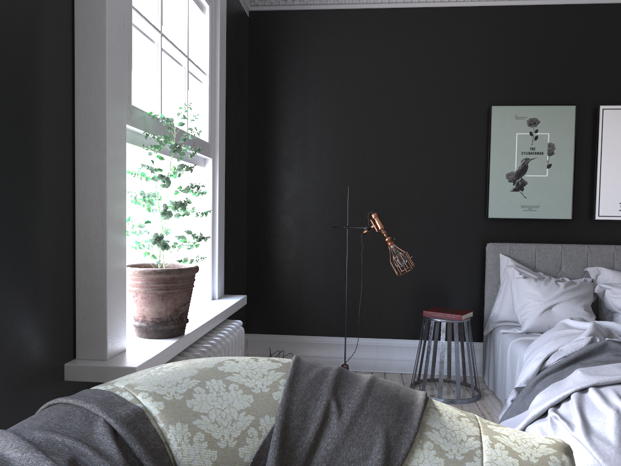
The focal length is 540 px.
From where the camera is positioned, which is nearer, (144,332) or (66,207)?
(66,207)

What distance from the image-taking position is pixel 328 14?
521 centimetres

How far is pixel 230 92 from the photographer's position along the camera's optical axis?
4638 mm

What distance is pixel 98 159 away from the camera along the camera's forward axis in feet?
7.02

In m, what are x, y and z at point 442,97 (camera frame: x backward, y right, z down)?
(-5.14, 1.26, -1.39)

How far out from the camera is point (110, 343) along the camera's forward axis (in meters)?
2.20

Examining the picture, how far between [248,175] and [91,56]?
10.6ft

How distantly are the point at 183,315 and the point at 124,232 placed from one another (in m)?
0.54

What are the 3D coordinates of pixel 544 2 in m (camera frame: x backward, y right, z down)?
(-4.99, 2.17, -2.23)

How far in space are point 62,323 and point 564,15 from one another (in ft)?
16.5

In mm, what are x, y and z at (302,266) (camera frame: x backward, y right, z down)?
(-5343, -75, 222)

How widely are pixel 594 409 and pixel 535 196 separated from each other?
2781 mm

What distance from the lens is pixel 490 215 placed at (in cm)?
510

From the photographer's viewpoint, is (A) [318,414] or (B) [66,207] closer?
(A) [318,414]

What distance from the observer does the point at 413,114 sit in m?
5.17

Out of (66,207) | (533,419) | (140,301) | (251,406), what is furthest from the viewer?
(533,419)

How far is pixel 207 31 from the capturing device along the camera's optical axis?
3.61 metres

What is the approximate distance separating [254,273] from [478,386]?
92.3 inches

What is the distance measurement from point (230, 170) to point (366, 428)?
3691 millimetres

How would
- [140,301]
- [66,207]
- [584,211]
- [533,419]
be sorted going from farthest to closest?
[584,211], [533,419], [140,301], [66,207]

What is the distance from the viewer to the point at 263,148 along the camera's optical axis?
533 cm

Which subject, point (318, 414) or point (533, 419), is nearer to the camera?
point (318, 414)

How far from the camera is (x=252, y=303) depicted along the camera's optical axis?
5.41 m
